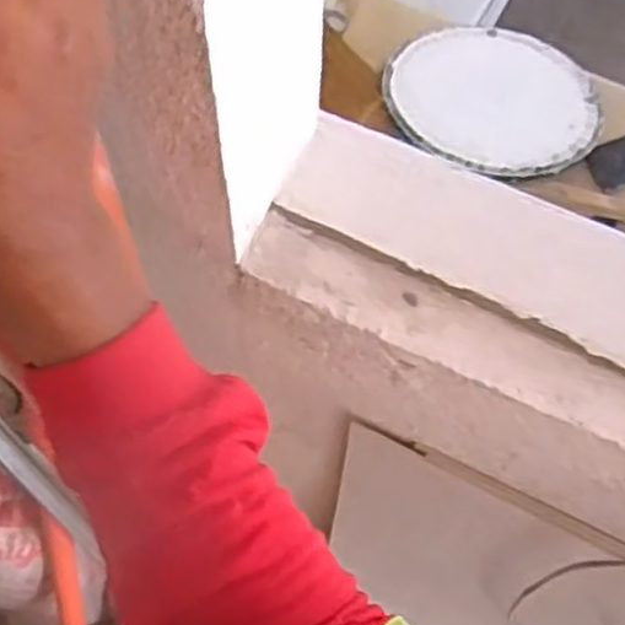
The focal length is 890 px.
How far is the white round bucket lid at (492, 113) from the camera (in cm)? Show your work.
Endpoints: (392, 57), (595, 145)
Real size ≈ 30.2 cm
Apparent size = √((595 − 392)² + (145 − 57)²) = 221 px
Distance = focal length × real size / apparent size = 890 × 30.2 / 221 = 121.6 cm
